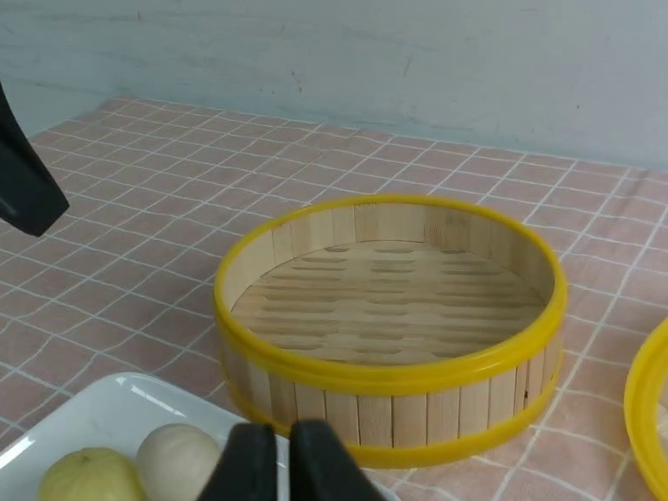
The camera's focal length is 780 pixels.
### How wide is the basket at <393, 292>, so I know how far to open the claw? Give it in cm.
approximately 19.8 centimetres

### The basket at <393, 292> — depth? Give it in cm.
approximately 55.5 centimetres

